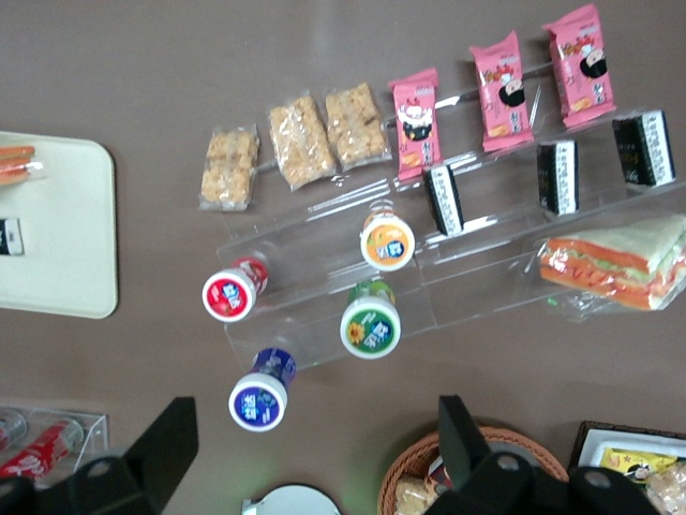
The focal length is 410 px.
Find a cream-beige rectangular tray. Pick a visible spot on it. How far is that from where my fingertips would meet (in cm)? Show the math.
Where the fingertips would meet: pixel (321, 400), depth ≈ 15.5 cm
Cream-beige rectangular tray: pixel (65, 273), depth ≈ 63.0 cm
Forward = object depth − fingertip depth = 63.0 − 15.5 = 47.5 cm
Right of the fingertips ≈ -42.4 cm
Down from the fingertips ≈ -3.0 cm
Straight-line distance = √(forward² + right² + down²) = √(47.5² + (-42.4)² + (-3.0)²) = 63.7 cm
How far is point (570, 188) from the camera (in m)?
0.42
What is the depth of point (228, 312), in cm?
44.6
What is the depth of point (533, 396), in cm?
63.0
